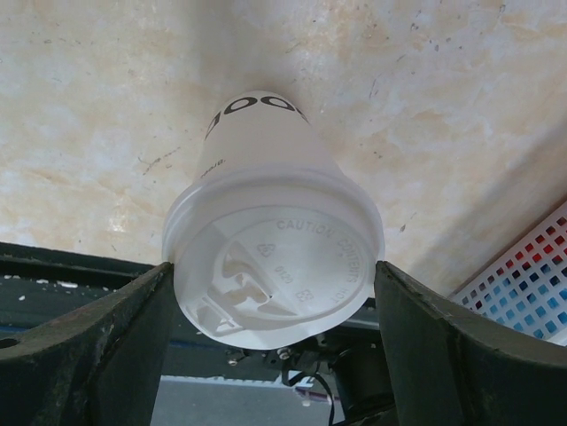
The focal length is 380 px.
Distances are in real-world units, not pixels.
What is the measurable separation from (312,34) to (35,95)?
158 mm

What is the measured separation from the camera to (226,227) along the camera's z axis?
0.405 feet

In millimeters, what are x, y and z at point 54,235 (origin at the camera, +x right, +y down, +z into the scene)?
(-164, 16, 274)

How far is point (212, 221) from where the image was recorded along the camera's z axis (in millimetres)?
123

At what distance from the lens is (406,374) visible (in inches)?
4.33

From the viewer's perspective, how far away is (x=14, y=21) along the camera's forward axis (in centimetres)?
19.1

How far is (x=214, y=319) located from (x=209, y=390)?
32.6 cm

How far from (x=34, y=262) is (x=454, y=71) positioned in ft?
1.071

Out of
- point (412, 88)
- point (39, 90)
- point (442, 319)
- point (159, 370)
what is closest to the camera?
point (442, 319)

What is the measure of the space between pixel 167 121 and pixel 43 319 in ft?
0.714

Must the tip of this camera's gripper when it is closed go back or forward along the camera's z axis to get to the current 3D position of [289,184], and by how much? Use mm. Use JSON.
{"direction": "back", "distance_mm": 25}

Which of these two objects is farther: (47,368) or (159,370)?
(159,370)

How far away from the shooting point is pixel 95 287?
311 millimetres

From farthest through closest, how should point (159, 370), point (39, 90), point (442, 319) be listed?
point (39, 90), point (159, 370), point (442, 319)

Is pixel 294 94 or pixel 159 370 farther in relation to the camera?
pixel 294 94

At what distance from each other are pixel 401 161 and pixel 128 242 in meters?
0.209

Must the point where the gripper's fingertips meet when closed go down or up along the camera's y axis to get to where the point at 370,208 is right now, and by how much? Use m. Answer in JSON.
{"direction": "up", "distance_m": 0.023}

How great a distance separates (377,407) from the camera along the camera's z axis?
1.083ft

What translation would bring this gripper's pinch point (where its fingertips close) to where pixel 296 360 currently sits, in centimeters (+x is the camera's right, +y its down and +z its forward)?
(1.6, 13.4, 25.2)

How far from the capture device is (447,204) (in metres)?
0.304

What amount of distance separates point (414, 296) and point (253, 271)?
0.175 feet

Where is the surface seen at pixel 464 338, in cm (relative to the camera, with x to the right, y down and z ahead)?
(3.7, 2.6, 7.7)

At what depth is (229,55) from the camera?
0.214 metres

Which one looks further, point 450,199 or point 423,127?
point 450,199

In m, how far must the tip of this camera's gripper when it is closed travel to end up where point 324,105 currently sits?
0.130

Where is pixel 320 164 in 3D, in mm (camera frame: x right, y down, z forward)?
(13, -17, 135)

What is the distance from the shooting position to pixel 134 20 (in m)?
0.198
